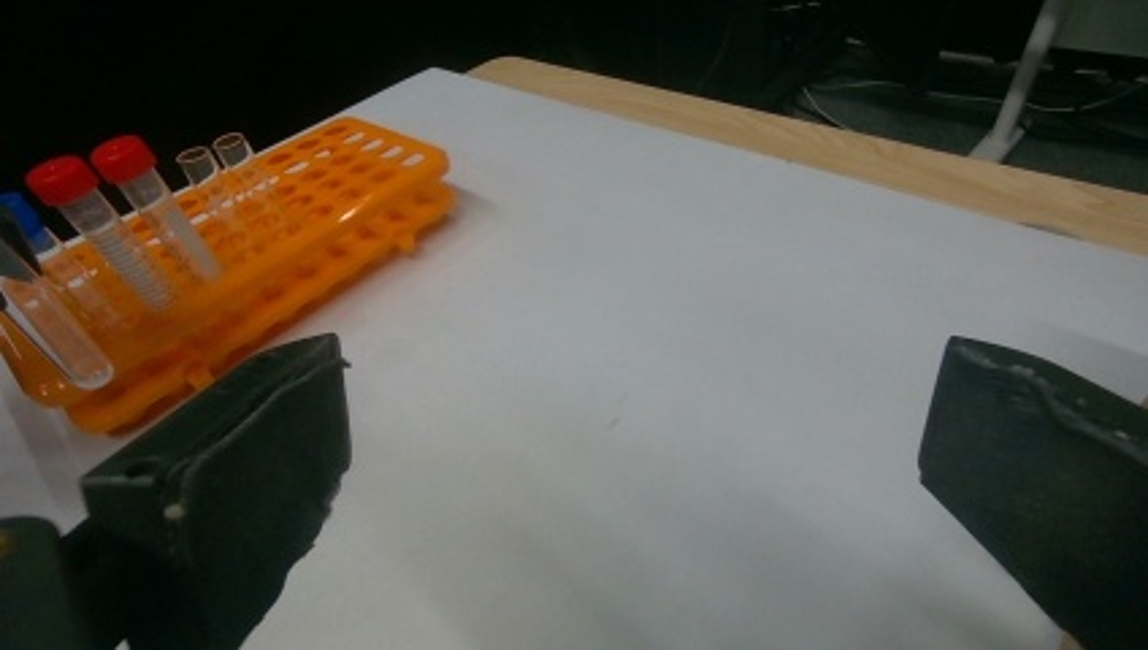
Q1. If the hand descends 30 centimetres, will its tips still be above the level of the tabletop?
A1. no

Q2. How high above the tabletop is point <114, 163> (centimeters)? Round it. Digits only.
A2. 12

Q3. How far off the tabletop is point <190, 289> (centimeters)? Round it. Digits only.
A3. 5

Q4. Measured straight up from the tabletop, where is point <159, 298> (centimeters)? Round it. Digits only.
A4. 5

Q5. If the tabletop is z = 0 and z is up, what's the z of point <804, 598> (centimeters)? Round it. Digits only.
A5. 0

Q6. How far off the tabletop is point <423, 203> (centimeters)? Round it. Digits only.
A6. 2

